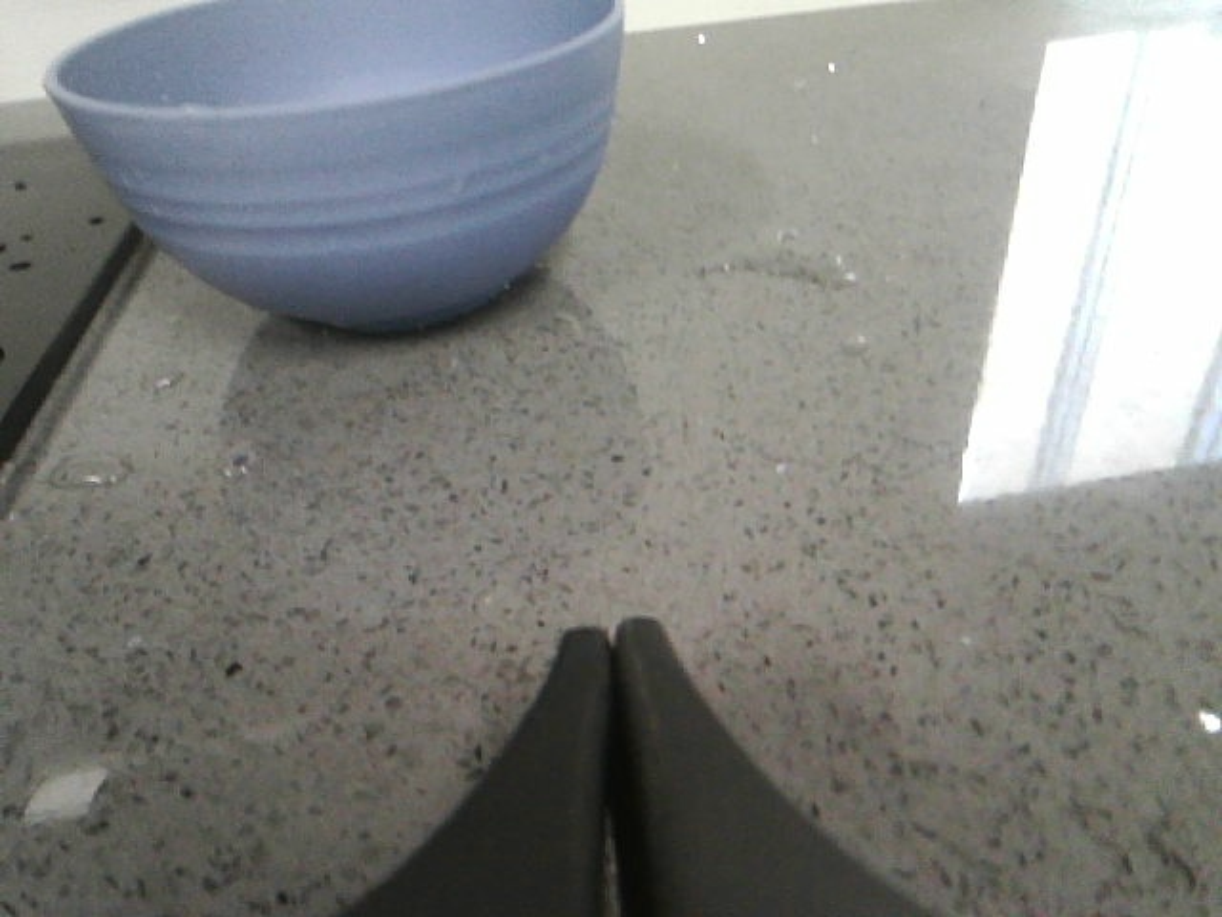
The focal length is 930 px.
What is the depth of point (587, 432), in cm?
22.3
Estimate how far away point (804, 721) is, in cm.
15.3
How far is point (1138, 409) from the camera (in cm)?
21.7
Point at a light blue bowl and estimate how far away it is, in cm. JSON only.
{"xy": [358, 163], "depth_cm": 20.1}
